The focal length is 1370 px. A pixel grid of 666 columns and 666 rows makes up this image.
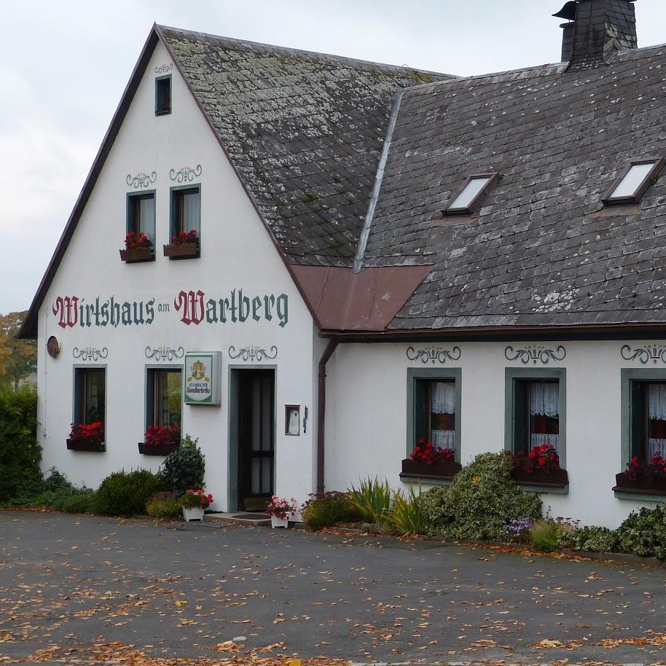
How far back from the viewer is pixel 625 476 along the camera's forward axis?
666 inches

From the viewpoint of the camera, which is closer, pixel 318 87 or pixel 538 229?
pixel 538 229

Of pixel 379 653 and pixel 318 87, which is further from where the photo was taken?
pixel 318 87

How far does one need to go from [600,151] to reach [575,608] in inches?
357

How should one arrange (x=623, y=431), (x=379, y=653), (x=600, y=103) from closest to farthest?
(x=379, y=653) < (x=623, y=431) < (x=600, y=103)

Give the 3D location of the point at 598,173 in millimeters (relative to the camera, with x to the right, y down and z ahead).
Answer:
(3815, -2287, 19645)

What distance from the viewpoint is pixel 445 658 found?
421 inches

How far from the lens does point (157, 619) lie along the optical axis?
1270 centimetres

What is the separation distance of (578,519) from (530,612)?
500 cm

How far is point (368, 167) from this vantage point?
2334cm

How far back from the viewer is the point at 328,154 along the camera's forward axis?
23013 mm

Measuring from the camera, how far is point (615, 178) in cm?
1920

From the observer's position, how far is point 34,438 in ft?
83.9

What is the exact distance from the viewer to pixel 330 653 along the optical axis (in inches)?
434

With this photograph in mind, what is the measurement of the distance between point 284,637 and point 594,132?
11.3m

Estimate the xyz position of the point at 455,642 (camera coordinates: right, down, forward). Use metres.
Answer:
(1.01, 2.54, 11.36)

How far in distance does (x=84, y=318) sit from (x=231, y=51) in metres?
5.51

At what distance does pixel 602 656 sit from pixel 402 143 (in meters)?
14.5

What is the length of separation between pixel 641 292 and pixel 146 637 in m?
8.17

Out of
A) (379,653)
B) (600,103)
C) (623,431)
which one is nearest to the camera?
(379,653)

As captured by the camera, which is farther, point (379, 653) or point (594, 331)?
point (594, 331)

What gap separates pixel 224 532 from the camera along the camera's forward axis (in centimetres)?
1994

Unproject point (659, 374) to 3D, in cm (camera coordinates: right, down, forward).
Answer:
(400, 50, 1681)
